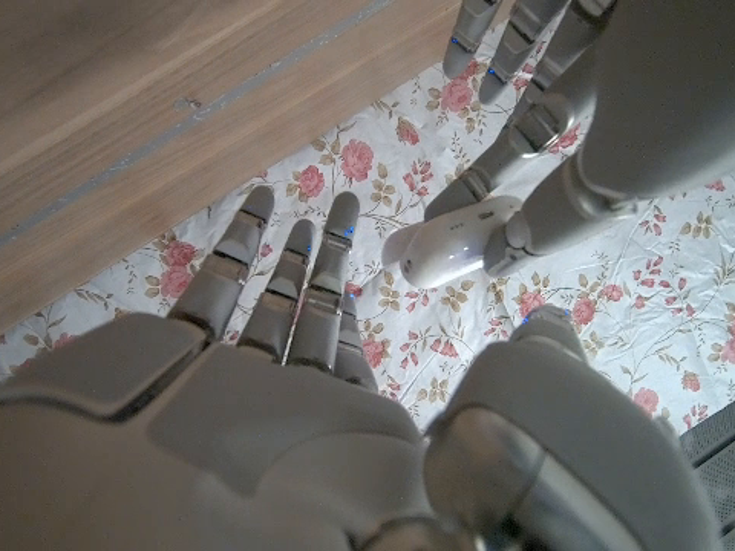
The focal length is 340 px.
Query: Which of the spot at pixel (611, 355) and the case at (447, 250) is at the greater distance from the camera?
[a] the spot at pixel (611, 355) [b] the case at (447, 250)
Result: a
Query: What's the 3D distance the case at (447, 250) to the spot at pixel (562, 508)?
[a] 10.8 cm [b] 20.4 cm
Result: a
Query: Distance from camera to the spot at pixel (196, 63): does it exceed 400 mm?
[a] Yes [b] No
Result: b
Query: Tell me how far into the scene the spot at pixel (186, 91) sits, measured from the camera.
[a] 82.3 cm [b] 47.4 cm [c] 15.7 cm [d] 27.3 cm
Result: d
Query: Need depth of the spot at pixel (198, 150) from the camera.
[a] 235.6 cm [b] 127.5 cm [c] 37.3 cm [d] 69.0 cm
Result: c
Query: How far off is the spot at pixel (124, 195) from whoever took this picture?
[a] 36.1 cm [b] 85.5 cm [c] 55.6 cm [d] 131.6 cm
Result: a
